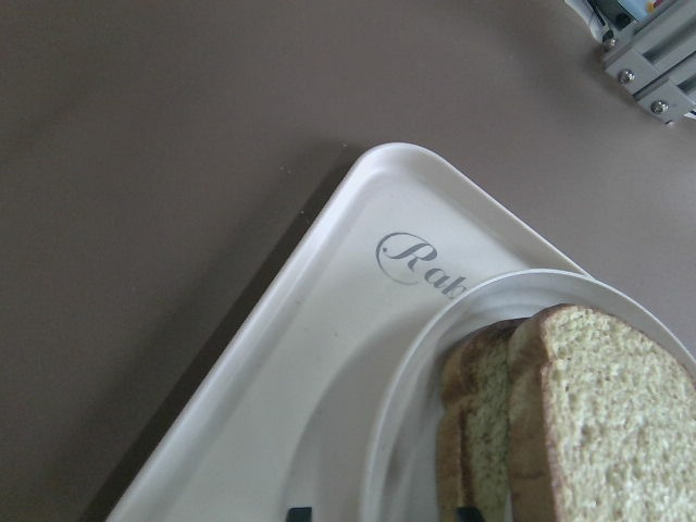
> Is it the plate near (435,359) or the sandwich near (609,425) that's farther from the camera?
The plate
> Is it the tray near (326,359) or the point at (384,238) that's farther from the camera?
The point at (384,238)
> Is it the point at (116,502) or the point at (219,204) that's farther from the camera?
The point at (219,204)
> Is it the point at (457,370) or the point at (411,100) that's farther from the camera?
The point at (411,100)
> Is it the point at (445,422) or the point at (572,426) that's farther from the camera?
The point at (445,422)
> How far do you reckon the plate near (435,359) is from the tray near (326,359)?
4.6 centimeters
> Any idea how far the point at (384,238) is from the sandwich near (609,425)?
11.3 centimeters
